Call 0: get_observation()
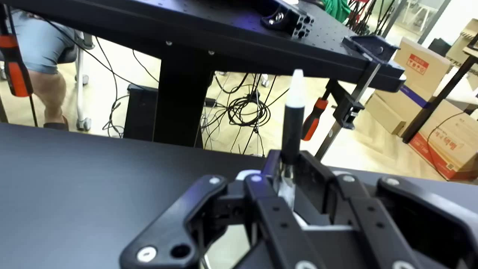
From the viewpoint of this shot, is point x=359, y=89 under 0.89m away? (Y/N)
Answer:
Y
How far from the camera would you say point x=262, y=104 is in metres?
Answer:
Roughly 1.56m.
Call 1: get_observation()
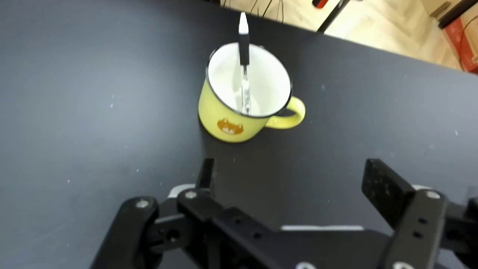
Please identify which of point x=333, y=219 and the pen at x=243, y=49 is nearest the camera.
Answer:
I'd say the pen at x=243, y=49.
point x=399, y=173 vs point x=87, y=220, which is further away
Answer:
Point x=399, y=173 is farther.
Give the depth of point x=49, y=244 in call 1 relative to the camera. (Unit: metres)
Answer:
Looks like 0.25m.
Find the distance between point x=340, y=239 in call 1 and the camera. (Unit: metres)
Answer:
It's about 0.09m away.
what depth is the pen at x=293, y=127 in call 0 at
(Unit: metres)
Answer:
I'd say 0.15m.
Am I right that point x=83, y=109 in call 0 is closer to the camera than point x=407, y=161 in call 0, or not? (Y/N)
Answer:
Y
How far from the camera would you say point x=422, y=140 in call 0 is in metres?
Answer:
It's about 2.30m away.
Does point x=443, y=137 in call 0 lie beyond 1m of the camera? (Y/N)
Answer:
Y
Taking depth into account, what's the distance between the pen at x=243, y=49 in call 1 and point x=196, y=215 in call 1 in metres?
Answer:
The distance is about 0.21m.
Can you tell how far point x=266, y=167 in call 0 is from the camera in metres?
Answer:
0.15m from the camera.
